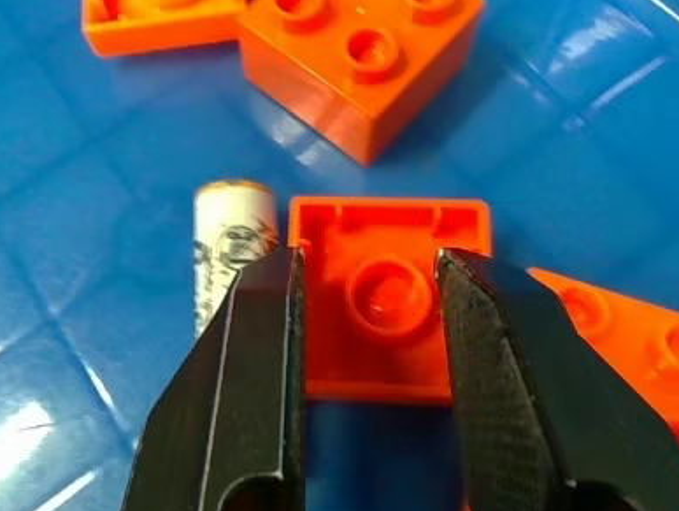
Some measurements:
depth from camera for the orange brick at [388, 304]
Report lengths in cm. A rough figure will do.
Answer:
11 cm, roughly.
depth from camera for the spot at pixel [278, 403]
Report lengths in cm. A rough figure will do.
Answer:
7 cm, roughly.
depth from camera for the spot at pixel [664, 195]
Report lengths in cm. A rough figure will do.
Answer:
13 cm, roughly.
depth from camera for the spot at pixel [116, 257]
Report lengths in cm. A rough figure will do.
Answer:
12 cm, roughly.
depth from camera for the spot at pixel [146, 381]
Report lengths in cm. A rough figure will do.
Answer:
12 cm, roughly.
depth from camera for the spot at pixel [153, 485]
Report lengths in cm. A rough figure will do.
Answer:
6 cm, roughly.
